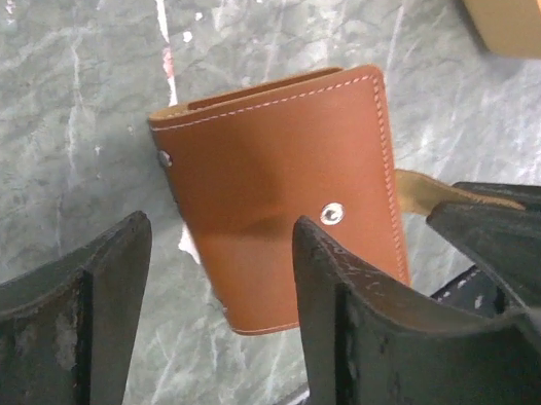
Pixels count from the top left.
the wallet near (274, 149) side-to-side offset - Right 0.7 inches.
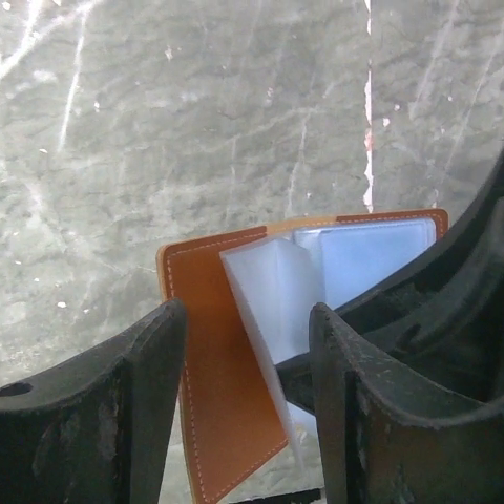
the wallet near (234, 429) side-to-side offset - Left 0.2 inches.
